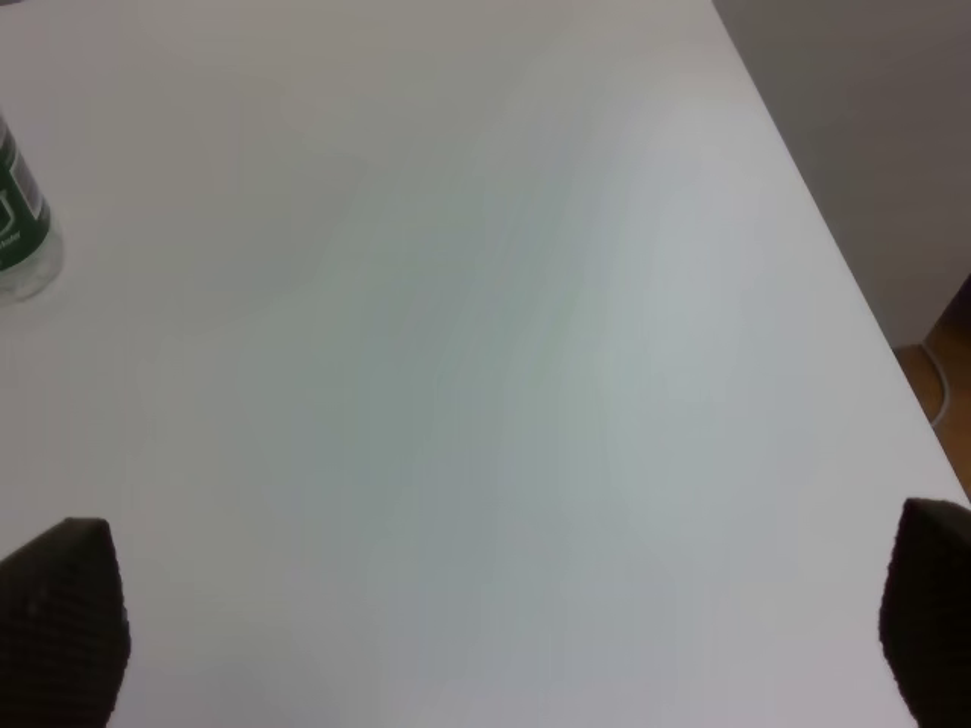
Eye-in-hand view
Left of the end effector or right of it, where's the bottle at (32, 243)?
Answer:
left
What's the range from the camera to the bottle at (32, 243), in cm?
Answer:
40.7
